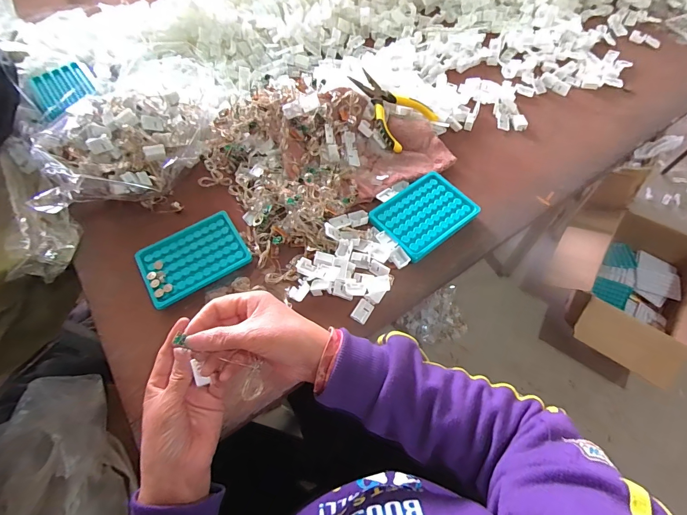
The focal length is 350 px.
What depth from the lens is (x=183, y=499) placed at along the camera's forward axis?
299mm

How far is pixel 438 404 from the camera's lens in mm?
292

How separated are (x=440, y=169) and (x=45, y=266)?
22.47 inches

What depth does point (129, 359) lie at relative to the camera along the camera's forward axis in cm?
42.6

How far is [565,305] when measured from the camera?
3.912 ft

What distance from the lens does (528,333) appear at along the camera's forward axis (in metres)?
1.169

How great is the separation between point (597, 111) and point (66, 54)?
3.382ft

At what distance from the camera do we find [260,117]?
568 mm

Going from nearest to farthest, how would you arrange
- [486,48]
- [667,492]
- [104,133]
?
[104,133], [486,48], [667,492]

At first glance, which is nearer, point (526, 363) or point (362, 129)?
point (362, 129)

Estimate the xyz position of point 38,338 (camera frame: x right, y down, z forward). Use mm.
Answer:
(-495, 132, 575)

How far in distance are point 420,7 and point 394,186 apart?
0.540 m

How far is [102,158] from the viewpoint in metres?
0.515

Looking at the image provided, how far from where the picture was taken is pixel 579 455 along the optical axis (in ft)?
0.816

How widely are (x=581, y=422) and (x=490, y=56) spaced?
1.055m

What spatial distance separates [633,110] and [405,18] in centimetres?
48.0

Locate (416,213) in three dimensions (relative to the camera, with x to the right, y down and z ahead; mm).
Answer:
(104, -62, 501)

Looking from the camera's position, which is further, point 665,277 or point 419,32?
point 665,277

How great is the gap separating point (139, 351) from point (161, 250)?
136mm

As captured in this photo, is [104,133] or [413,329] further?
[413,329]

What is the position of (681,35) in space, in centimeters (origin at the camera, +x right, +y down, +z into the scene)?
(70.6, -46.3, 73.7)

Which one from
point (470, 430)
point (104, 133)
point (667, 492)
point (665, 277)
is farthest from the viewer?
point (665, 277)

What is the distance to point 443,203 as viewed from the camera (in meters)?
0.510
